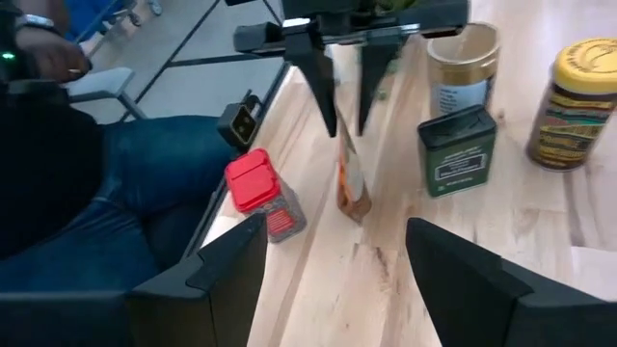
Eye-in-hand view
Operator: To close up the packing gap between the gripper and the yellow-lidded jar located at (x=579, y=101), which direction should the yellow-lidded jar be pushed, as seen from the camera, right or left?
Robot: left
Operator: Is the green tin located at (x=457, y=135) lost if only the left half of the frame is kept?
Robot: yes
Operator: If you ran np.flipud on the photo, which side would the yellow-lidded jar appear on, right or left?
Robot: right
